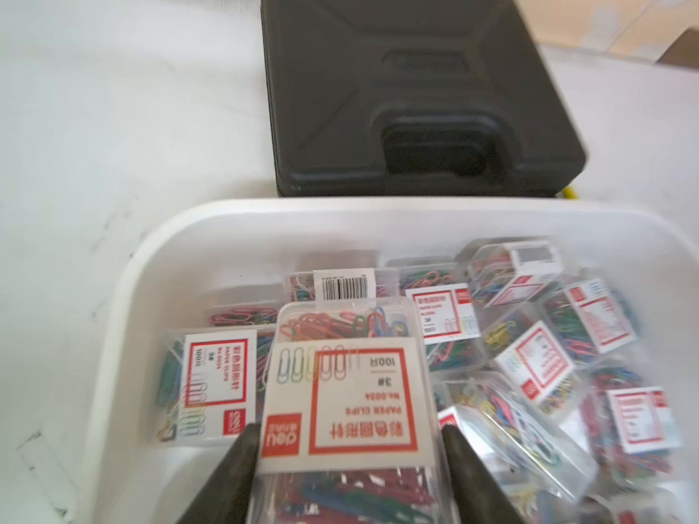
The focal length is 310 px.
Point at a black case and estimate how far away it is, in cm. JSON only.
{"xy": [415, 104], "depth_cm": 21.8}
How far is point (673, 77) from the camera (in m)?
0.384
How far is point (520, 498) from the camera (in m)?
0.185
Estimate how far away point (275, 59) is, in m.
0.220
